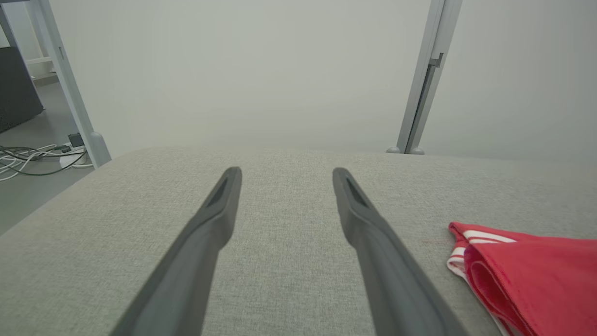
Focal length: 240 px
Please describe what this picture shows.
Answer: Two dark gripper fingers extend over a light grey textured surface with a red and white cloth item at the right, pale panels behind it, and some cables on the floor at the left.
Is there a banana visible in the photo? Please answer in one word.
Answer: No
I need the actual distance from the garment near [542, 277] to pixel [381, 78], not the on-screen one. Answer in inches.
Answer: 22.1 inches.
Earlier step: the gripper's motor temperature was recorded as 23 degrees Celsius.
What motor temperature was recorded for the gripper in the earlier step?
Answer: The recorded motor temperature was 23 degrees Celsius.
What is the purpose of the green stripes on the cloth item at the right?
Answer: The stripes on the cloth item are white, not green, and their purpose is not evident from the photo.
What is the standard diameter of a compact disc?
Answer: A standard compact disc is 12 centimetres in diameter.
